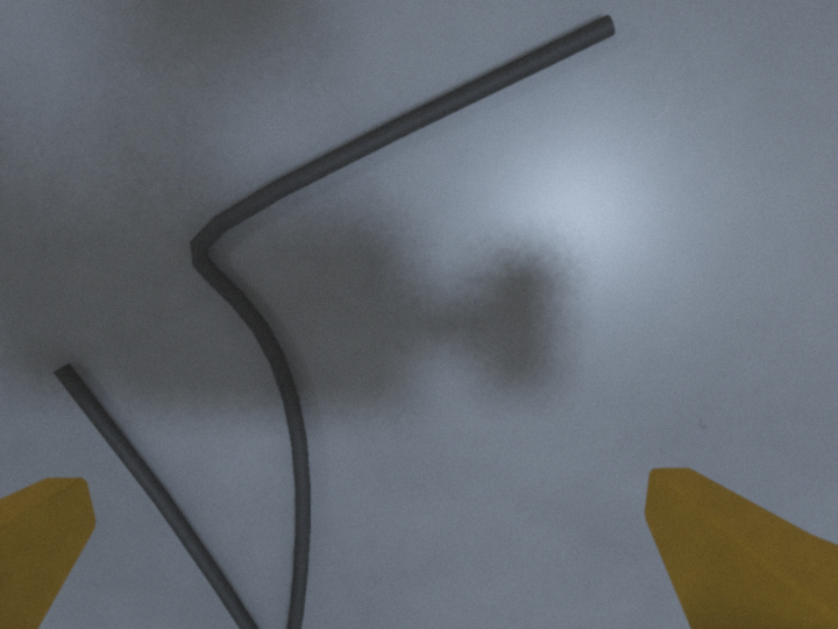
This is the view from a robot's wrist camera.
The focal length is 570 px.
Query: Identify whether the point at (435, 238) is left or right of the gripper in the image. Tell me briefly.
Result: right
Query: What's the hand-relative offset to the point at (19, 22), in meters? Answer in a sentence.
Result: You'd move 0.089 m left, 0.088 m up and 0.068 m forward.
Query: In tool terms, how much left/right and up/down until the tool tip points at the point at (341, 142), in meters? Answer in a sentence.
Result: It needs 0.011 m left and 0.060 m up.
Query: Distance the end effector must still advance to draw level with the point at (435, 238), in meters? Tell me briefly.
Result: Still 0.063 m.
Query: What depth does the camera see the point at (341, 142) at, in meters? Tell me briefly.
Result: Looks like 0.147 m.
